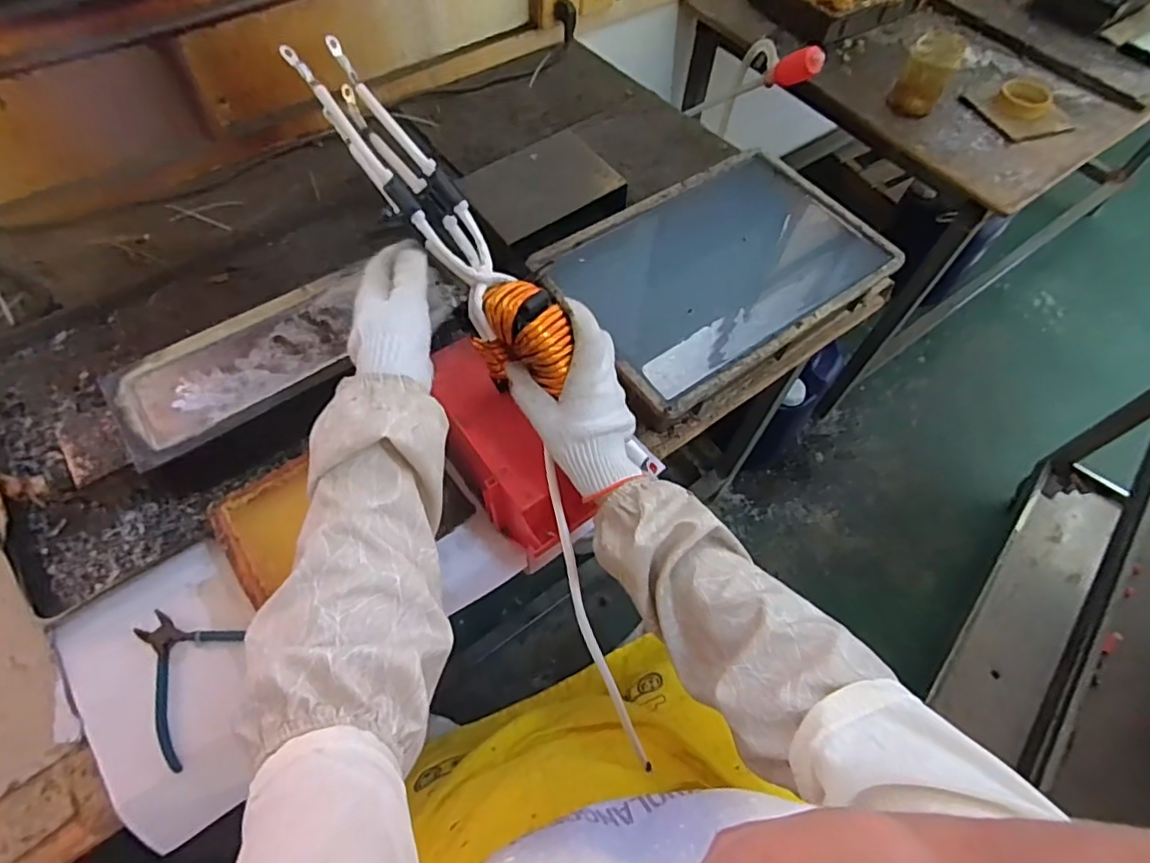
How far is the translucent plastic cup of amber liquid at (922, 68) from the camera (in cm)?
107.8
